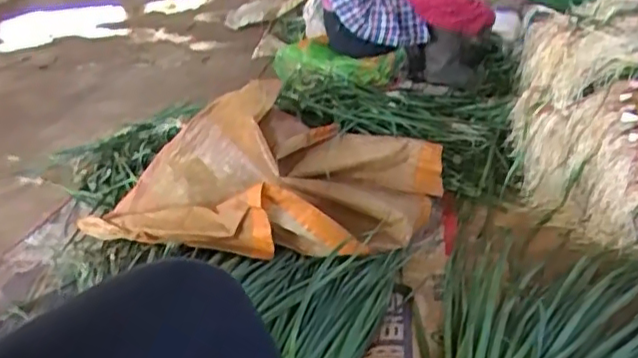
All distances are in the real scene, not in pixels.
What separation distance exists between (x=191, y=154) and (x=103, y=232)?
235 millimetres

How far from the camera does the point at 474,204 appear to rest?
1.278 m

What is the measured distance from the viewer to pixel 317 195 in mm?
1194

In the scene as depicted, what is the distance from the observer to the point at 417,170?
4.320ft

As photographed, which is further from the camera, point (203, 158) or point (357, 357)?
point (203, 158)

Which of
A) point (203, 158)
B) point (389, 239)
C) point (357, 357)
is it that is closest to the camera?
point (357, 357)

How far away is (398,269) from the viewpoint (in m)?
1.107

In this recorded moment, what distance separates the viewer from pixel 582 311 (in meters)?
0.908

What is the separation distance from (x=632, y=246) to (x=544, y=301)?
0.749ft

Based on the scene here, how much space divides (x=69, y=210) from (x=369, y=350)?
0.897 m

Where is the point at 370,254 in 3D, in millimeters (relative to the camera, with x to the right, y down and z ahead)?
(92, 135, 1132)

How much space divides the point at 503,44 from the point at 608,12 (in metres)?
0.686

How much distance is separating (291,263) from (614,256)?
539mm

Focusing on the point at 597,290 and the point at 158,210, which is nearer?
the point at 597,290

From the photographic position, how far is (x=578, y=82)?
1.011 metres

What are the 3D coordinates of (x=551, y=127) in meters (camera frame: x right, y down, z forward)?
(0.416, -0.092, 1.134)

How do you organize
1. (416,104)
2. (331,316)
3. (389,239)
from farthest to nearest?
1. (416,104)
2. (389,239)
3. (331,316)

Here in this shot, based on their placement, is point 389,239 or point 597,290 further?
point 389,239

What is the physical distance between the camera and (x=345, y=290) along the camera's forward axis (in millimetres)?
1071

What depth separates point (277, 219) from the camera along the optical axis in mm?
1146

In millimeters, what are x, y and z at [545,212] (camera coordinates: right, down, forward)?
(423, 63, 1185)

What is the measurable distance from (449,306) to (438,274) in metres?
0.105

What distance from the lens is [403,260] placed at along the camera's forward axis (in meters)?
1.132
